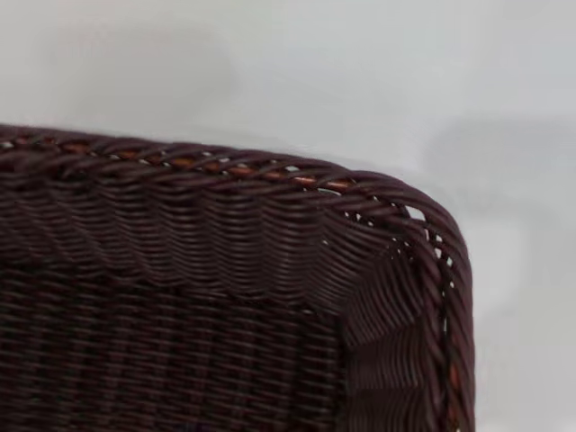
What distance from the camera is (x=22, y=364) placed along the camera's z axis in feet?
0.966

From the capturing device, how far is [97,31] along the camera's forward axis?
1.065 feet

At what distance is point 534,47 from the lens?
328 mm

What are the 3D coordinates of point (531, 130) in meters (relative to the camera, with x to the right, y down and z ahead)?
(0.138, -0.050, 0.319)

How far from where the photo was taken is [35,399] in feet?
0.956

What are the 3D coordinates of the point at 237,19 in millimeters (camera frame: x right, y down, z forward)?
(-34, -117, 325)

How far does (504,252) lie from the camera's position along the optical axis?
312 mm

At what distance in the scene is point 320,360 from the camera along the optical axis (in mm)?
299

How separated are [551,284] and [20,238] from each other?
29.0cm

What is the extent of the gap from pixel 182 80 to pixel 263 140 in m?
0.059

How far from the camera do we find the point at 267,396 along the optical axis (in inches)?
11.57

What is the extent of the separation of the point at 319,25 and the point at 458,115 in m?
0.098

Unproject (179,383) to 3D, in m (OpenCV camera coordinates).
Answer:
(-0.061, 0.089, 0.294)

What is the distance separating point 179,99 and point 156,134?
0.024m

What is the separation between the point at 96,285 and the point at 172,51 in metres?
0.141

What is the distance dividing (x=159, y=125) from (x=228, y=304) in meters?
0.109

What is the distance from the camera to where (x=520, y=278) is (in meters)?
0.312

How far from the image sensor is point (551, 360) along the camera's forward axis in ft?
1.019
